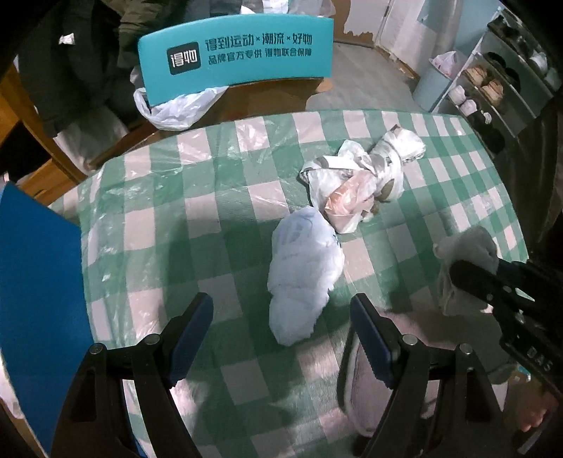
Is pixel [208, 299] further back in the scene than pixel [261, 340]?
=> No
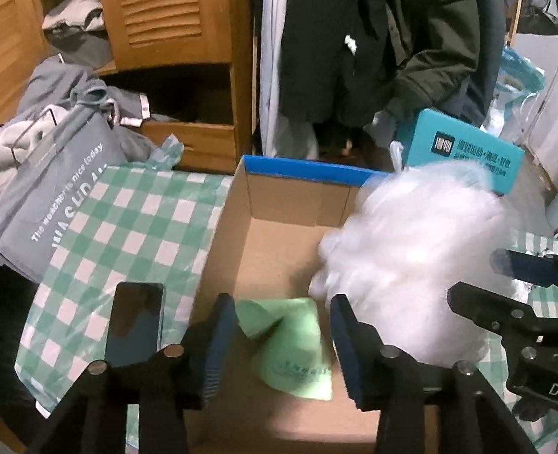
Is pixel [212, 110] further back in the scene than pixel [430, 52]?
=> Yes
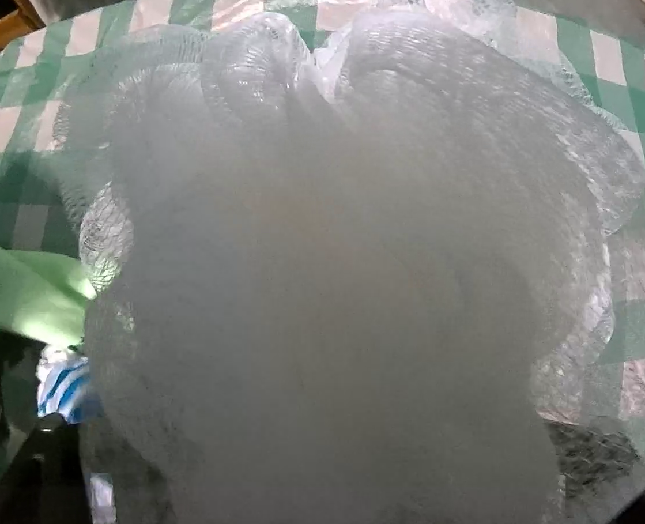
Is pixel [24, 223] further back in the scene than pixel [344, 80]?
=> Yes
